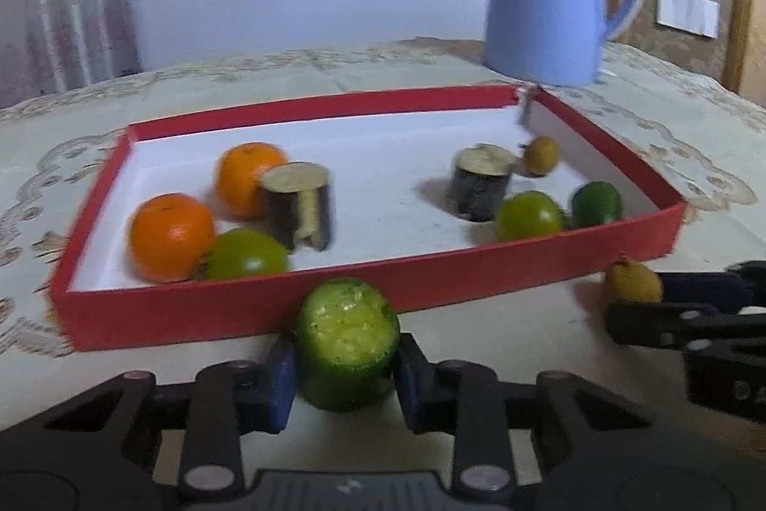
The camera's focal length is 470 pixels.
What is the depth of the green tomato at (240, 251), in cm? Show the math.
Real span ≈ 3.2 cm
Edges: (206, 256), (283, 247)
Span in pixels = √((283 − 206)² + (256 − 247)²) = 78 px
Distance = focal length × real span ÷ span in pixels = 470 × 3.2 ÷ 78 = 19.3 cm
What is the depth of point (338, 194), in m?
0.277
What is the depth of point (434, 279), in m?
0.182
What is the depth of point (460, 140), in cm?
33.6
